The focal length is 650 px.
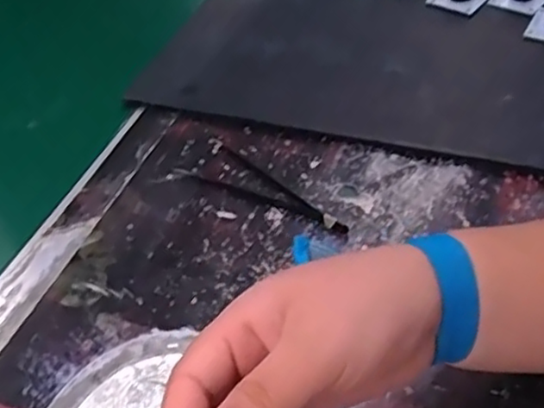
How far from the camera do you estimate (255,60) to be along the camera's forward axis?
0.531m

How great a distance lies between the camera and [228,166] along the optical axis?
46.4cm

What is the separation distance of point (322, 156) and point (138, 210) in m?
0.132

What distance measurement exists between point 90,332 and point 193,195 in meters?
0.114

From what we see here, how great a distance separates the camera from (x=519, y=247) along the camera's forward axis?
0.276 m

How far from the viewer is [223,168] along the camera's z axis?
46.3 centimetres

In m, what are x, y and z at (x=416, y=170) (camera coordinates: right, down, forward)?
(0.098, -0.023, 0.436)

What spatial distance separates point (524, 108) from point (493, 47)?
0.083 m

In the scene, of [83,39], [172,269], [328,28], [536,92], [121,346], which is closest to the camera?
[121,346]

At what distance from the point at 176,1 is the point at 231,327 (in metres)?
0.663

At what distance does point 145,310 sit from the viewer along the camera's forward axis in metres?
0.390

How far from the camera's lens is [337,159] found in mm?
453

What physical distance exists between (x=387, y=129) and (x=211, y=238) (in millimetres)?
146

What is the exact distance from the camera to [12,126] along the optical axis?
928 millimetres

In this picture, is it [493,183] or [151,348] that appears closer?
[151,348]

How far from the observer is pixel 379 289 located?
0.246m

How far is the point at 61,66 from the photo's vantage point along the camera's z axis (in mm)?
897

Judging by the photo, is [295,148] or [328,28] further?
[328,28]

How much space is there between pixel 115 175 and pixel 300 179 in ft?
0.443

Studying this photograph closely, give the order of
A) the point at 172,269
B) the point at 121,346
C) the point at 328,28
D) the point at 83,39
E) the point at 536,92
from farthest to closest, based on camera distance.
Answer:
the point at 83,39 → the point at 328,28 → the point at 536,92 → the point at 172,269 → the point at 121,346

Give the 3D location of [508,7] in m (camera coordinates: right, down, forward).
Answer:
(0.206, -0.171, 0.553)

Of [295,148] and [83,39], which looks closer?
[295,148]

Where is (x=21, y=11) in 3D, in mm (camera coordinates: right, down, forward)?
(-320, -247, 837)
